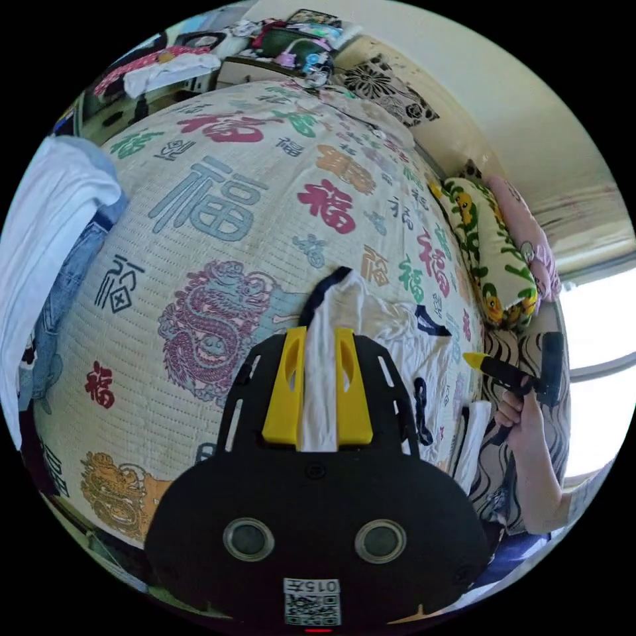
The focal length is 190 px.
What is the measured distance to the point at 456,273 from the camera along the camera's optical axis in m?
0.539

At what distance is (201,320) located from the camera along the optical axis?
0.504 ft

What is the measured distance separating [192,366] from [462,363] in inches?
24.51

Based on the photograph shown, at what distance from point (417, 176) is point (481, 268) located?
18.88 inches

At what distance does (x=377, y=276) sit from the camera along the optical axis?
28.5cm

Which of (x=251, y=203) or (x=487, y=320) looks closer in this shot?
(x=251, y=203)

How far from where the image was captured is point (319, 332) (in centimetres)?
21.4

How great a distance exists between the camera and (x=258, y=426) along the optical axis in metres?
0.063

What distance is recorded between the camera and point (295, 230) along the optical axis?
223 millimetres

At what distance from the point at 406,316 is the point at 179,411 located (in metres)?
0.313

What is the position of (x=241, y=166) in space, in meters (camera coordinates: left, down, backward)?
(0.117, -0.229, -0.198)

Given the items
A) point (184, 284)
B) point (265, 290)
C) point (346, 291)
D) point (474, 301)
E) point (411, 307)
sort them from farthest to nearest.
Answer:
point (474, 301), point (411, 307), point (346, 291), point (265, 290), point (184, 284)

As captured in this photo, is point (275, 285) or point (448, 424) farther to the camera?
point (448, 424)

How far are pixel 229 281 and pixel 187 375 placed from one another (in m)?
0.100

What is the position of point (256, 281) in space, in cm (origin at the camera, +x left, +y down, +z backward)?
(6.9, -4.5, -18.8)

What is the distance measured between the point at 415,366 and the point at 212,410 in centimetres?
30.6

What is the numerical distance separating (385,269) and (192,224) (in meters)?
0.290

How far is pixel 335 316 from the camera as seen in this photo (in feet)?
0.754

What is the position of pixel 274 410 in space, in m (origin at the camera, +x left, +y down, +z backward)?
(0.019, 0.035, -0.069)

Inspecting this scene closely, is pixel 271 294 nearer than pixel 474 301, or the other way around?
pixel 271 294

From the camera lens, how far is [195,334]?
0.149 metres

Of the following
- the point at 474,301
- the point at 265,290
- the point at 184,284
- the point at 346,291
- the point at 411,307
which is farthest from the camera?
the point at 474,301

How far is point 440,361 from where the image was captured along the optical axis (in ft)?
1.105
